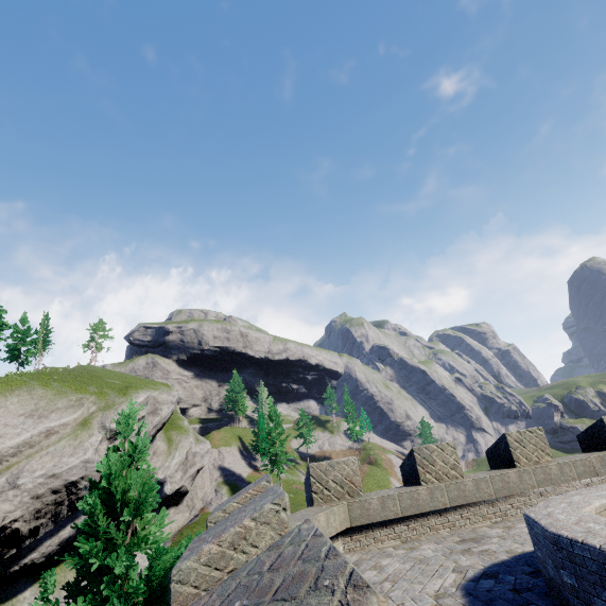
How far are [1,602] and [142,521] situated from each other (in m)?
36.6

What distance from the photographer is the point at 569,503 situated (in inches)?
212

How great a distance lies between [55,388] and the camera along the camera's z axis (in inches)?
1443

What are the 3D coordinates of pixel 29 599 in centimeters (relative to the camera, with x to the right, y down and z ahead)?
(-2421, 2639, 2955)

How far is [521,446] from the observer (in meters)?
9.87

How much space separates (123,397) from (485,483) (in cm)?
4001

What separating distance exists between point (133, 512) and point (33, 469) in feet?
103

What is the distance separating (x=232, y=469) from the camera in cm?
5832

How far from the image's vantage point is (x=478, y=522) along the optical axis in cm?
859

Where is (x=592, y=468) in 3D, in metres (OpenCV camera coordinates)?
(8.33, 4.82, 9.52)

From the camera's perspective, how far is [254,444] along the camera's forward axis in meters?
70.6

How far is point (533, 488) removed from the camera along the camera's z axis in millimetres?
9067

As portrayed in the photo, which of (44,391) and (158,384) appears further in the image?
(158,384)

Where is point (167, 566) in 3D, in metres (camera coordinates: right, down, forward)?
(-2.59, 5.06, 6.35)

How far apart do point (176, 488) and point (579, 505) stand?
51303 millimetres

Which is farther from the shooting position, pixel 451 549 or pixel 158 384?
pixel 158 384

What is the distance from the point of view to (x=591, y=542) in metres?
3.74

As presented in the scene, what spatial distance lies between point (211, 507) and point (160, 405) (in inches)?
709

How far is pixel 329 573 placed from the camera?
50.0 inches

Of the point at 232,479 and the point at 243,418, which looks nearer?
the point at 232,479

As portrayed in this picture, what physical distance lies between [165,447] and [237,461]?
16.9m

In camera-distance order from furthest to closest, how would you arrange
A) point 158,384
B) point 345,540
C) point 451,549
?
point 158,384, point 345,540, point 451,549

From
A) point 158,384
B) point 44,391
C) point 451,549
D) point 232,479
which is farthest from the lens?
point 232,479
